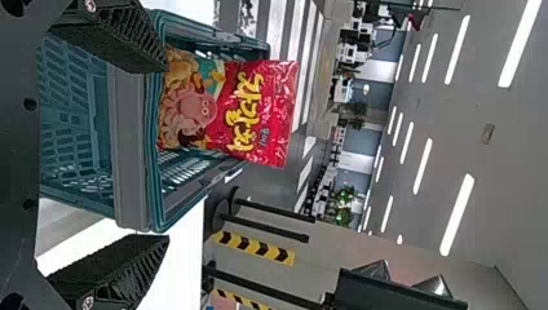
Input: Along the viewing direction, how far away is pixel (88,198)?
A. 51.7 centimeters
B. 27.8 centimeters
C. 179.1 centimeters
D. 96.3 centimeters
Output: B.
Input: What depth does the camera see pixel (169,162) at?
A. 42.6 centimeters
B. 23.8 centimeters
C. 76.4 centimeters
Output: A.
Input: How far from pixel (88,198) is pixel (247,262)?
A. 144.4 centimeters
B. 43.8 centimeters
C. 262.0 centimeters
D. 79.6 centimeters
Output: C.
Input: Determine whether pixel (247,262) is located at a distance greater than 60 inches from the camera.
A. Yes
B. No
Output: A.
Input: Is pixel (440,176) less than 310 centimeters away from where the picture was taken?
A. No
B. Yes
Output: A.
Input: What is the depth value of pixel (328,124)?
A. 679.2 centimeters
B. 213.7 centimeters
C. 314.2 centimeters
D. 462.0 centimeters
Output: A.
